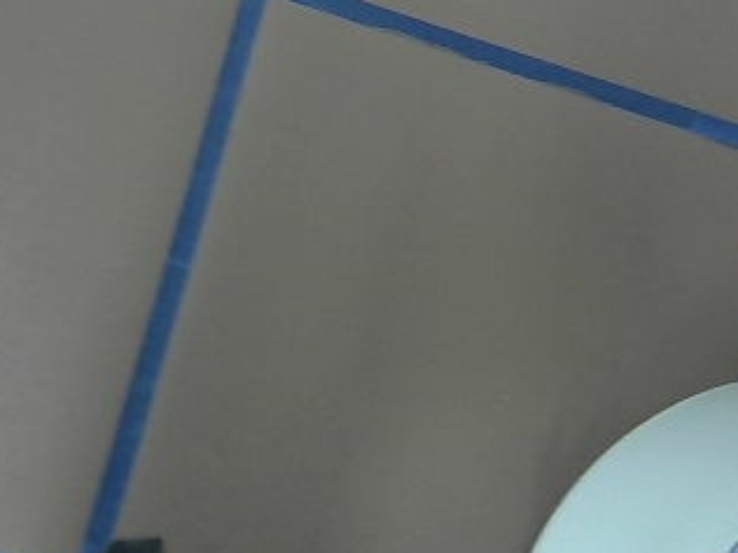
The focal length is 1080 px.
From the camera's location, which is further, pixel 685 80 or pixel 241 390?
pixel 685 80

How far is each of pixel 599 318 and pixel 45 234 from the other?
0.218 m

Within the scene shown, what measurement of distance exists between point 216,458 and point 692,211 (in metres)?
0.218

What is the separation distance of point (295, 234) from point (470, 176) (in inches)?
2.93

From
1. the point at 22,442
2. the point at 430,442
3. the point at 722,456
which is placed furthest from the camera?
the point at 430,442

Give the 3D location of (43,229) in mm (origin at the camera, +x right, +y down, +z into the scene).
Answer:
(-117, -17, 395)

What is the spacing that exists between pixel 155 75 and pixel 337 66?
2.75 inches

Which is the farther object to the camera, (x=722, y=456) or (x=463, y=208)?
(x=463, y=208)

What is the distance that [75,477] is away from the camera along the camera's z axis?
39.7cm

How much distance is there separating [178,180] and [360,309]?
0.278 ft

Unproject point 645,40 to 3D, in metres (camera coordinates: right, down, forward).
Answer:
(0.117, -0.100, 0.447)

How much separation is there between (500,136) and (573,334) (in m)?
0.085

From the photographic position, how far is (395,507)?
1.386ft

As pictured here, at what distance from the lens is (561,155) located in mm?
438

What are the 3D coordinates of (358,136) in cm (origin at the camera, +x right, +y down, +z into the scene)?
(-0.4, -5.5, 42.0)

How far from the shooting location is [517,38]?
0.434 meters

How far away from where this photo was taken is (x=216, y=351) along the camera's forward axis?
0.408 metres

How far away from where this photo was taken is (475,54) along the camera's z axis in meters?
0.431

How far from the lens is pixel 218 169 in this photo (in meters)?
0.408

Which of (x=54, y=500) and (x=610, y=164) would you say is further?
(x=610, y=164)

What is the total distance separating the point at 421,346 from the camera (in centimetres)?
42.5

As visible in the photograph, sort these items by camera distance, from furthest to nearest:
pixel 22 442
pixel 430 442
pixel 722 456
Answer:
pixel 430 442
pixel 22 442
pixel 722 456

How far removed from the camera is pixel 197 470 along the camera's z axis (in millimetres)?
407
